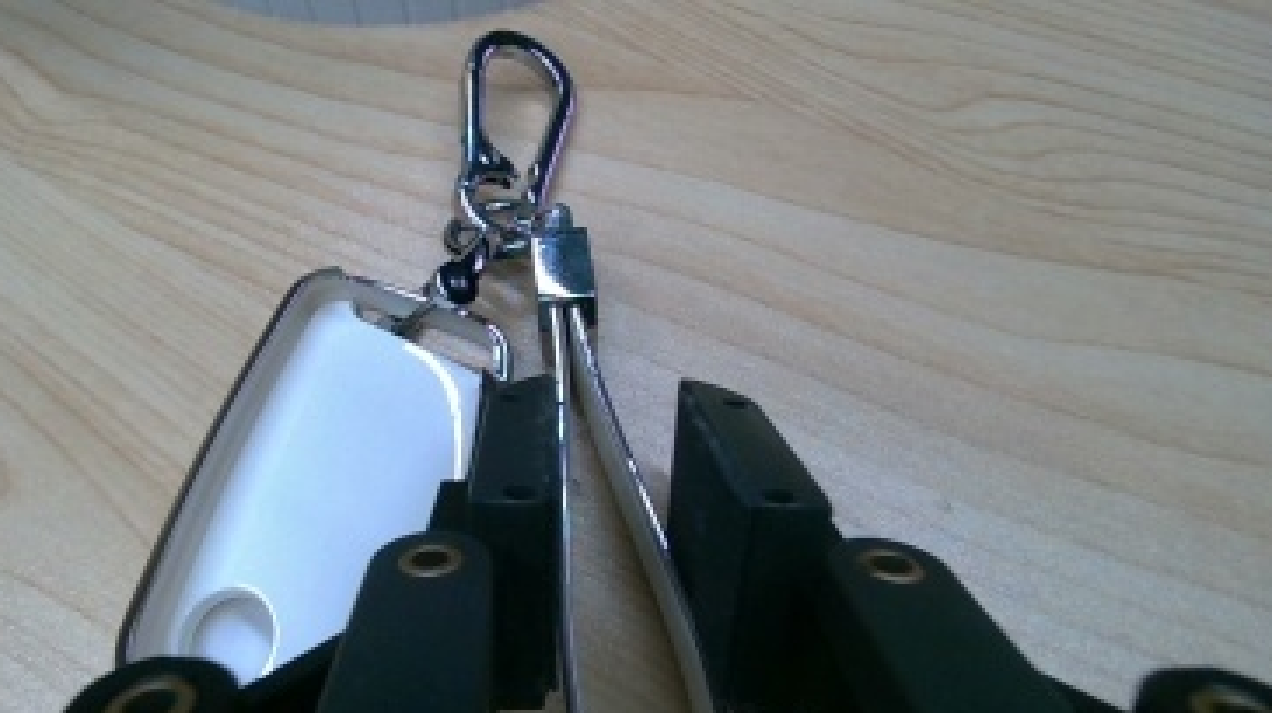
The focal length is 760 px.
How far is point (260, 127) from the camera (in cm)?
14.7
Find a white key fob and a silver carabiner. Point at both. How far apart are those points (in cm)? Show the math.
White key fob: at (340, 431), depth ~ 11.9 cm
Silver carabiner: at (501, 214), depth ~ 13.2 cm
Offset in the image plane ~ 4.5 cm
Depth offset = 13.2 - 11.9 = 1.3 cm
Total distance = sqrt(offset in the image plane**2 + depth offset**2) = sqrt(4.5**2 + 1.3**2) = 4.7 cm
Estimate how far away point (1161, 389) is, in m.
0.120
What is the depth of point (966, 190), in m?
0.137
